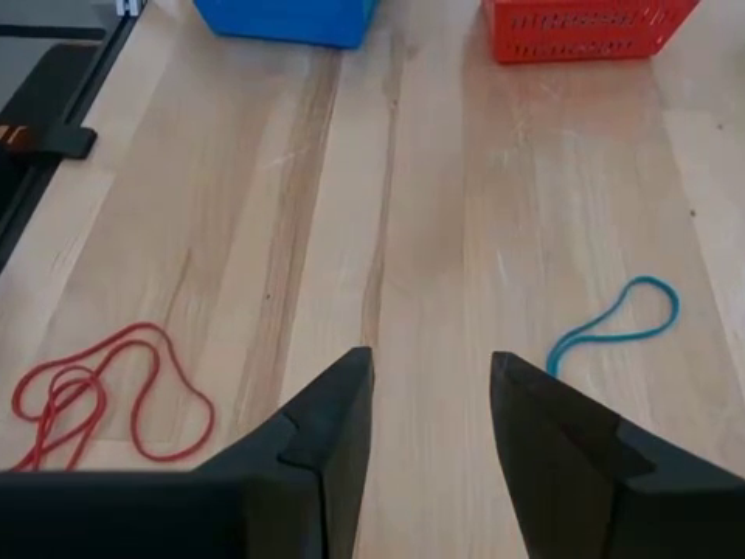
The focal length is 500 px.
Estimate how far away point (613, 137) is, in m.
0.343
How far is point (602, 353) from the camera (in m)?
0.266
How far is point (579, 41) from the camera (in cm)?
36.4
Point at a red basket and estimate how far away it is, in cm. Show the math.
Position in the image: (544, 30)
Opposite edges: (491, 31), (674, 31)
Apparent size = 674 - 491 = 183 px
Physical size ≈ 13.2 cm
Depth = focal length × physical size / apparent size = 500 × 13.2 / 183 = 36.1 cm
